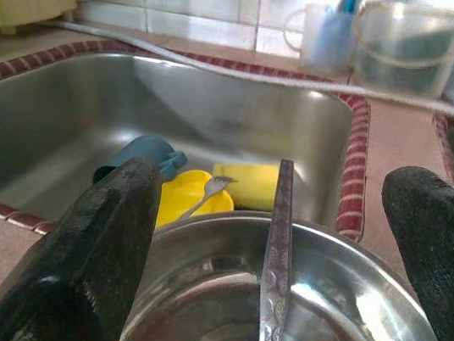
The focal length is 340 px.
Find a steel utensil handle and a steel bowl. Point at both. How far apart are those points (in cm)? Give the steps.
Steel utensil handle: at (277, 255), depth ≈ 15.2 cm
Steel bowl: at (353, 315), depth ≈ 15.2 cm
Difference in the image plane ≈ 4.4 cm
Depth difference = 15.2 - 15.2 = 0.0 cm
Total distance = √(difference in the image plane² + depth difference²) = √(4.4² + 0.0²) = 4.4 cm
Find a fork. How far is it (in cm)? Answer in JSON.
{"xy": [216, 184], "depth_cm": 39.1}
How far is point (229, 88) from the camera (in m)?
0.46
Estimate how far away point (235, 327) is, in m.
0.16
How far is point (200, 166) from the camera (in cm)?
49.9
